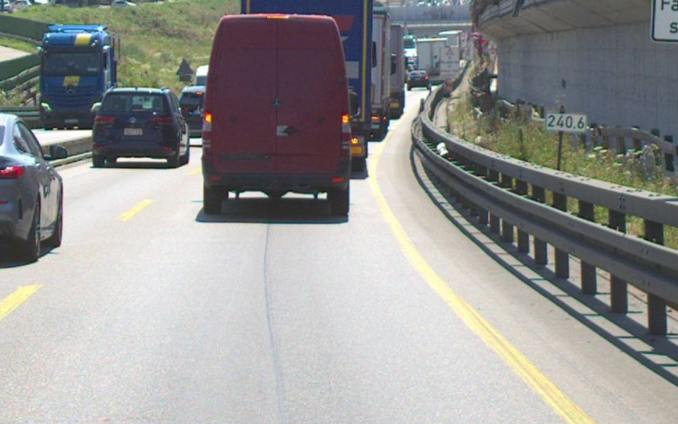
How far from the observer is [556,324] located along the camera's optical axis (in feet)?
63.8

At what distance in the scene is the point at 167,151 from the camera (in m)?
54.1

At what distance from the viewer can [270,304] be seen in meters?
20.3

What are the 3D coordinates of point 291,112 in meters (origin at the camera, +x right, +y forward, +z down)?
(-0.60, 34.17, -1.27)

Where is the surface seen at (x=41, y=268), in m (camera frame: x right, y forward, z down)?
(-2.78, 24.91, 0.52)

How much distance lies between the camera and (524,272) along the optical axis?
2528 cm

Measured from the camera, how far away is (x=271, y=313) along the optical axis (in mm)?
19659

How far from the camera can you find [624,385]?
599 inches

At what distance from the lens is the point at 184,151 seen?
5360 cm

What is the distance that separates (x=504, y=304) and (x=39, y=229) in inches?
204

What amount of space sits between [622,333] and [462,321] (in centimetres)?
138

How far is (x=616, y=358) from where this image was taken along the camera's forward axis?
16.9m

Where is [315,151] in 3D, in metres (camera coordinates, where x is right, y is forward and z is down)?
(-0.30, 34.19, -0.77)

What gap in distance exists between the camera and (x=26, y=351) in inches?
656

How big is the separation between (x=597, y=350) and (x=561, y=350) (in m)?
0.23
